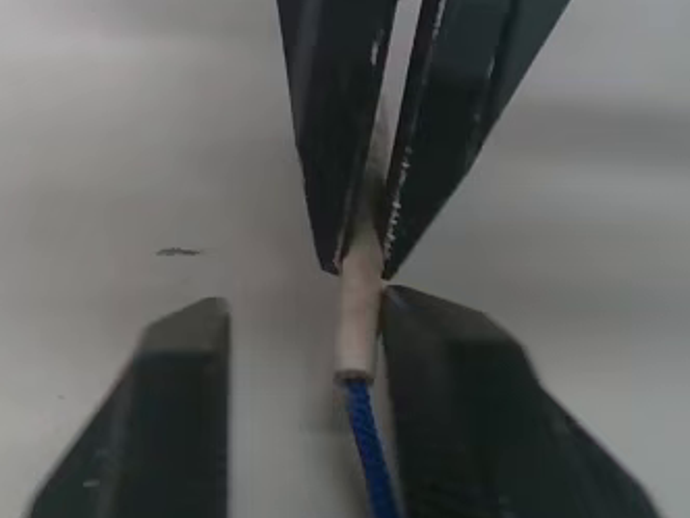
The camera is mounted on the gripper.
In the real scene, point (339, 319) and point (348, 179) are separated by 17 millimeters, point to point.
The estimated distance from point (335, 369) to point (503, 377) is 27 millimeters.
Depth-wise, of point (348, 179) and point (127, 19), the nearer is point (348, 179).
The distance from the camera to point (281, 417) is 101 millimeters.
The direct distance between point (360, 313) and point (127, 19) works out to 86 millimeters.
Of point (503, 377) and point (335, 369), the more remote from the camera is point (335, 369).
